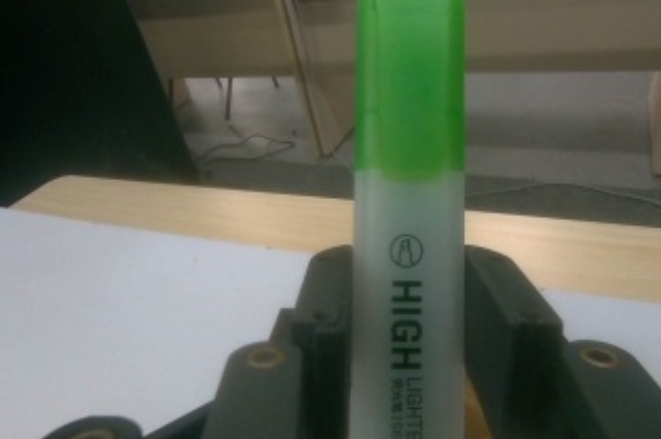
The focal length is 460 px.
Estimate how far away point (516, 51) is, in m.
1.306
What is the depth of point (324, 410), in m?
0.071
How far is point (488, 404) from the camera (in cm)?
7.7
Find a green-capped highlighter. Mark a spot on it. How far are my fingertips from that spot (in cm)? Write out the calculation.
Where the fingertips would meet: pixel (403, 279), depth ≈ 11.2 cm
Green-capped highlighter: pixel (406, 431), depth ≈ 8.2 cm
Ahead = object depth − fingertip depth = 8.2 − 11.2 = -3.0 cm
Right of the fingertips ≈ -0.2 cm
Down from the fingertips ≈ 2.6 cm
Straight-line distance = √(ahead² + right² + down²) = √((-3.0)² + (-0.2)² + 2.6²) = 4.0 cm
